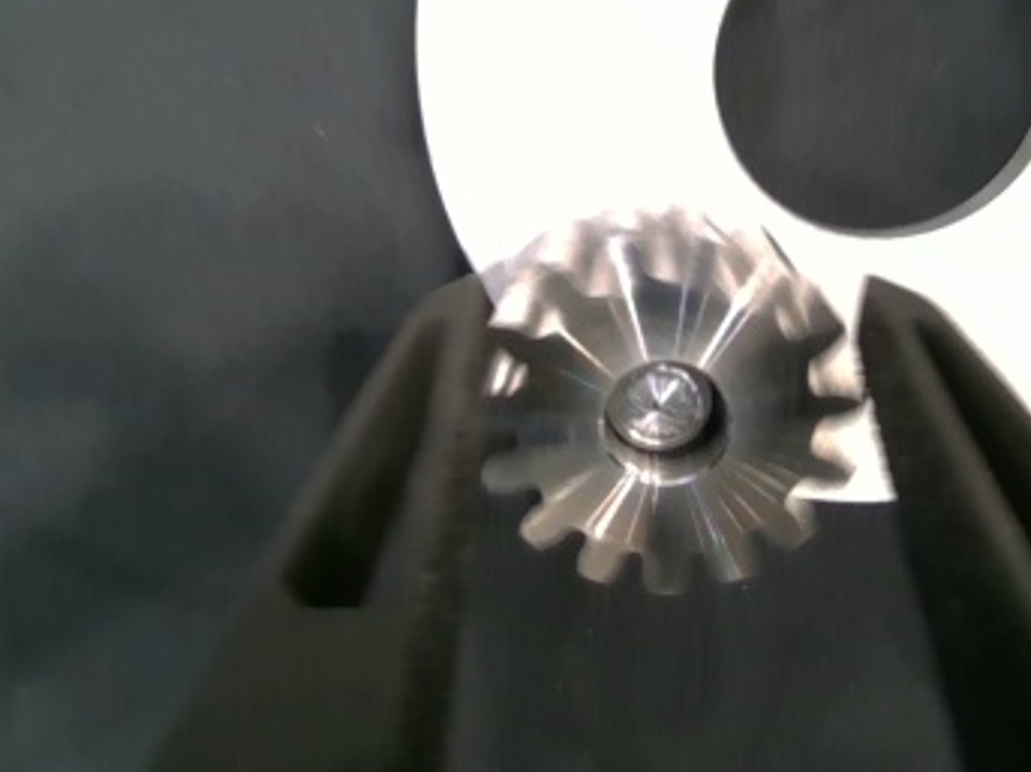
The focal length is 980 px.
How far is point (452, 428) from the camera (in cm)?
9.7
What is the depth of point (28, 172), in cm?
16.2
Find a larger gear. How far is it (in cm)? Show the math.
Position in the image: (665, 331)
Endpoints: (663, 593), (680, 215)
Apparent size = √((680 − 663)² + (593 − 215)²) = 378 px
Actual size ≈ 4.8 cm
Depth = focal length × actual size ÷ apparent size = 980 × 4.8 ÷ 378 = 12.4 cm
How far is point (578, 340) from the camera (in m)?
0.115
